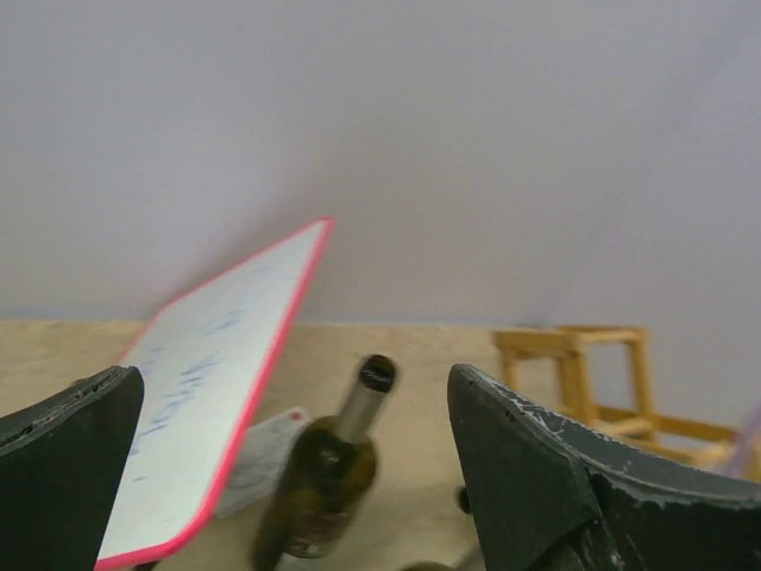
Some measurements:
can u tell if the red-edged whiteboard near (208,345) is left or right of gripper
Left
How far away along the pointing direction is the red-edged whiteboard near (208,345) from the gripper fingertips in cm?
20.1 cm
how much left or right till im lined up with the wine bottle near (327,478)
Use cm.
Right by 1.4 cm
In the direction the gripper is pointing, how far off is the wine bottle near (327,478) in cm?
7.5 cm
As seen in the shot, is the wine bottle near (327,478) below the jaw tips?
Yes
